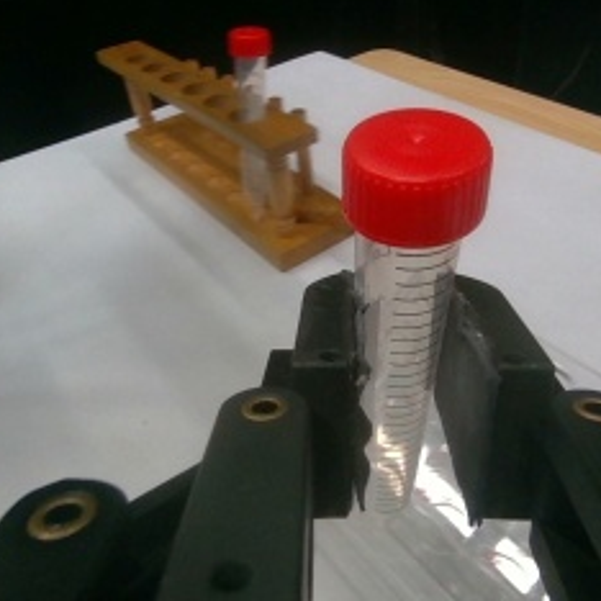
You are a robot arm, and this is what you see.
1. Any idea how wide the red screw cap at [417, 150] is?
Approx. 1.7 cm.
